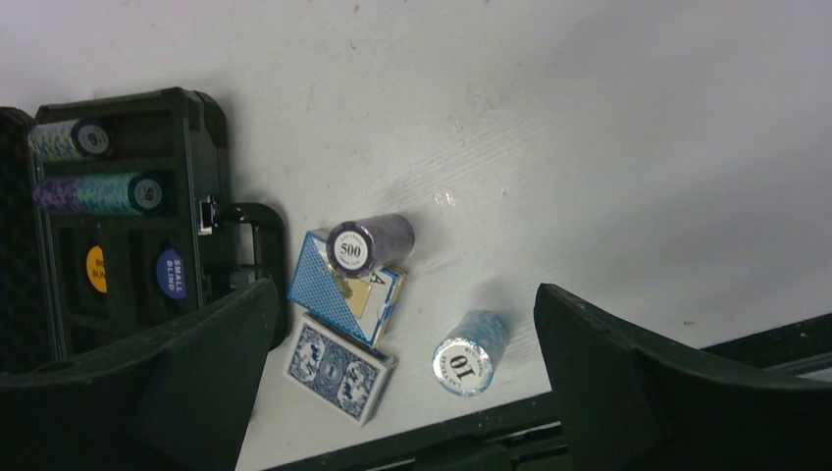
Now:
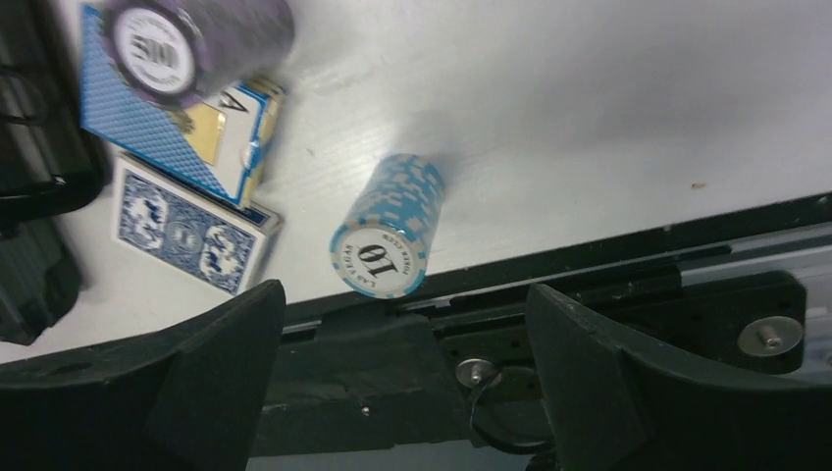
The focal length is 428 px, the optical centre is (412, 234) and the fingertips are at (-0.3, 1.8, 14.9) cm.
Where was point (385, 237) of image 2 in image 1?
[466, 349]
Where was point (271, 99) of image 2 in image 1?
[399, 277]
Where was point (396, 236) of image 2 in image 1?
[473, 349]
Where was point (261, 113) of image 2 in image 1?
[393, 285]
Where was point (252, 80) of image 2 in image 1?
[388, 267]
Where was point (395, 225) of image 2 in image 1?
[473, 341]
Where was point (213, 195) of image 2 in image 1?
[356, 340]
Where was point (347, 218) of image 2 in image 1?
[443, 340]
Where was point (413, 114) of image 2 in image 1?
[485, 283]
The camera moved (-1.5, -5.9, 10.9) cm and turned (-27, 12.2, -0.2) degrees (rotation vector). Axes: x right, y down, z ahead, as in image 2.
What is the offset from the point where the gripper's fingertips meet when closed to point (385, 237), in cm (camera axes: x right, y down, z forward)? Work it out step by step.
Same point in image 1: (466, 349)
Lens distortion: small
With the camera's turn undone = (466, 349) rotated by (27, -12.2, 0.2) degrees = (373, 143)
Disparity in y = 143 - 237 = -94 px
Pixels from centre = 143 - 234 = -91 px
Depth = (focal length * move down - pixels from centre * move ahead) / disparity = (428 * (-5.9) - (-91) * 10.9) / (-94) = (-2525.2 - (-991.9)) / (-94) = -1533.3 / (-94) = 16.3 cm
Right of the camera = (x - centre x) * depth / focal length = (385 - 412) * 16.3 / 428 = -1.0 cm
Down from the camera = (y - centre y) * depth / focal length = (237 - 234) * 16.3 / 428 = 0.1 cm
Offset = (right, down, depth) - fingertips = (-1.0, 0.1, 16.3) - (-0.3, 1.8, 14.9) = (-0.7, -1.7, 1.4) cm
Between the fingers? no
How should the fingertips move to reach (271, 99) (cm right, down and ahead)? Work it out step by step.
Same point in image 1: (399, 277)
Lens distortion: small
With the camera's turn undone = (399, 277) rotated by (27, -12.2, 0.2) degrees = (300, 64)
Disparity in y = 64 - 99 = -35 px
Pixels from centre = 64 - 234 = -170 px
Depth = (focal length * move down - pixels from centre * move ahead) / disparity = (428 * (-5.9) - (-170) * 10.9) / (-35) = (-2525.2 - (-1853)) / (-35) = -672.2 / (-35) = 19.2 cm
Right of the camera = (x - centre x) * depth / focal length = (271 - 412) * 19.2 / 428 = -6.3 cm
Down from the camera = (y - centre y) * depth / focal length = (99 - 234) * 19.2 / 428 = -6.1 cm
Offset = (right, down, depth) - fingertips = (-6.3, -6.1, 19.2) - (-0.3, 1.8, 14.9) = (-6.0, -7.9, 4.3) cm
Between the fingers? no
